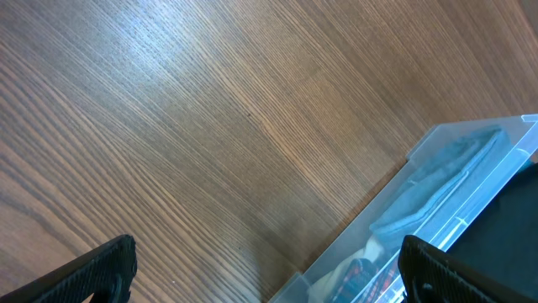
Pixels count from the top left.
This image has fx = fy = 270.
The fingertips would draw even with the black garment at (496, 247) after a forward move of 12.3 centimetres.
To line the gripper up with the black garment, it needs to move 21.8 centimetres right.
